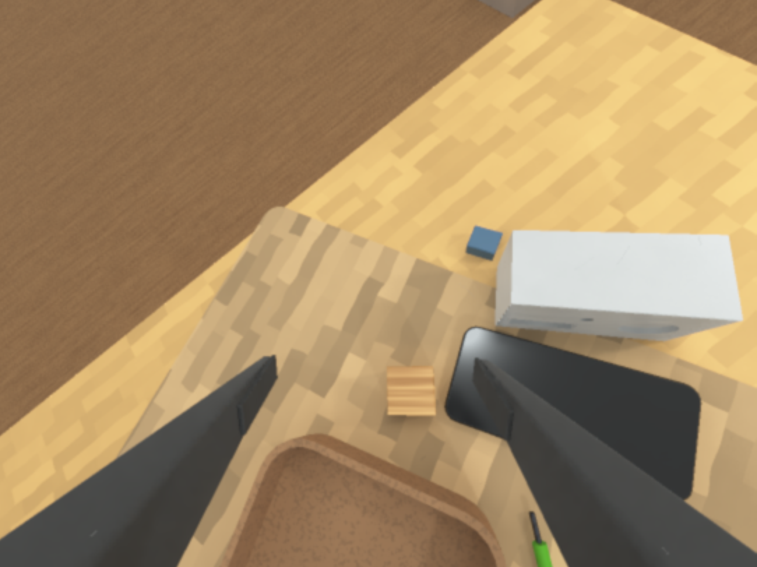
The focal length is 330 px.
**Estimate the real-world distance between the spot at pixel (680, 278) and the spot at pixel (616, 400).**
9.1 centimeters

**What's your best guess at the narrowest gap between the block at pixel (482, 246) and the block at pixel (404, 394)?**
10.6 centimeters

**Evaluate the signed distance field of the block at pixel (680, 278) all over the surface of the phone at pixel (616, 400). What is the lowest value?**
0.6 centimeters

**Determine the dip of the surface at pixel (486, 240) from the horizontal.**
0 degrees

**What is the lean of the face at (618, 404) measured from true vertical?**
90 degrees

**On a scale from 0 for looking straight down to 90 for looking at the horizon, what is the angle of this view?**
22 degrees

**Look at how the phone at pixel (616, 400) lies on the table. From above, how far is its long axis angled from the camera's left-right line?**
19 degrees

